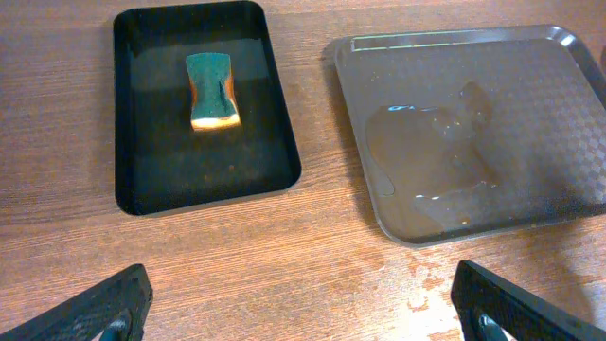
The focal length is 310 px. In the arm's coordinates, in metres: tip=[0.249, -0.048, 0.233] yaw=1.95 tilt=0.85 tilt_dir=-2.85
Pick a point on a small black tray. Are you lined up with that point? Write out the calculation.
Small black tray: at (184, 169)
Going straight down, the gripper lands at: (280, 293)
Gap right in the image ≈ -0.115 m
Gap up in the image ≈ 0.132 m
Image right, in the arm's axes = (cos(yaw), sin(yaw)) = (cos(1.95), sin(1.95)) = (-0.370, 0.929)
Image up, in the arm's axes = (-sin(yaw), cos(yaw)) = (-0.929, -0.370)
Move = gap right × image right + gap up × image up = -0.115 × (-0.370, 0.929) + 0.132 × (-0.929, -0.370) = (-0.080, -0.156) m
Target = tip + move = (0.249, -0.048) + (-0.080, -0.156) = (0.169, -0.204) m
Distance to move = √((-0.080)² + (-0.156)²) = 0.175 m
Lined up (within 0.02 m)? 0.175 ≥ 0.02, so no
